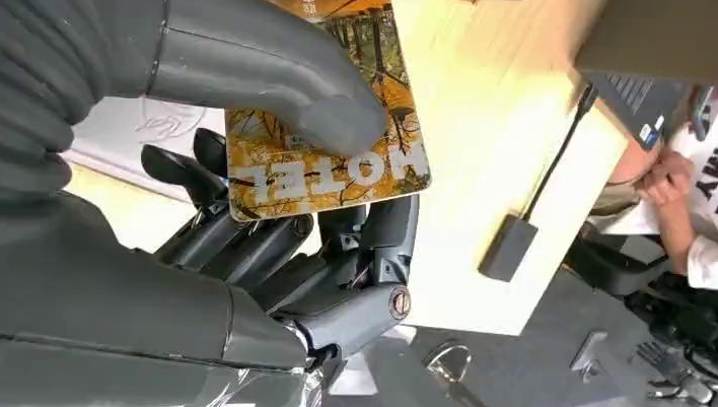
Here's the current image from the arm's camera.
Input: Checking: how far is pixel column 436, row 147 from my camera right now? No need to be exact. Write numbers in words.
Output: Thirty-six centimetres.
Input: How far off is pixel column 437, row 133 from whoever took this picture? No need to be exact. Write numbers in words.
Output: Thirty-six centimetres.
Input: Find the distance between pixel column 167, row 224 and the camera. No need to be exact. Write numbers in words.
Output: Twenty-eight centimetres.
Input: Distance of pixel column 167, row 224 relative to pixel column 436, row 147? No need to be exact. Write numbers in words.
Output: Twenty-one centimetres.
